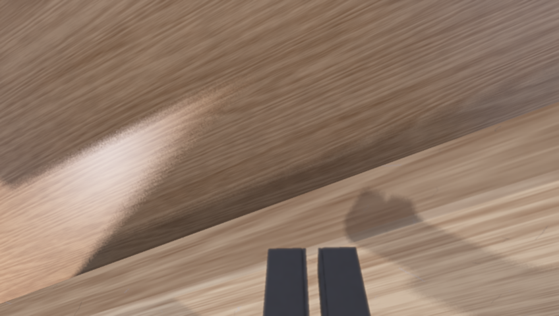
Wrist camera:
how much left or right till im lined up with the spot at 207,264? Left: 37 mm.
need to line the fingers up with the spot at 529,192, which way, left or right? Right.
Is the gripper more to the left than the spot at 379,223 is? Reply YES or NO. YES.
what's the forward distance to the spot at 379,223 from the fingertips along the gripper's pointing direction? 25 mm.
